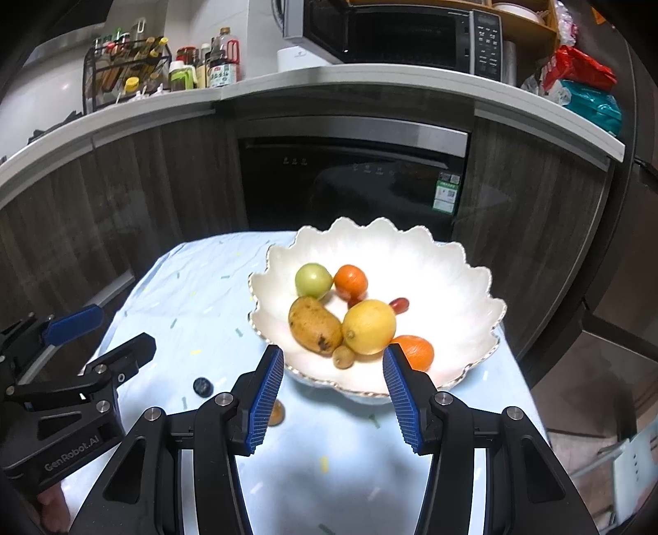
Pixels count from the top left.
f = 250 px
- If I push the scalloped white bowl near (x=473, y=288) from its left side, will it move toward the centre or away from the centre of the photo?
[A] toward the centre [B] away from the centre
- [B]
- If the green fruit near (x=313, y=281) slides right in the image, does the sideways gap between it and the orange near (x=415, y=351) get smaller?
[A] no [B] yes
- [B]
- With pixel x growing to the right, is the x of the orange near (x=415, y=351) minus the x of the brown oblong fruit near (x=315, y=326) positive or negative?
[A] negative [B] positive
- [B]
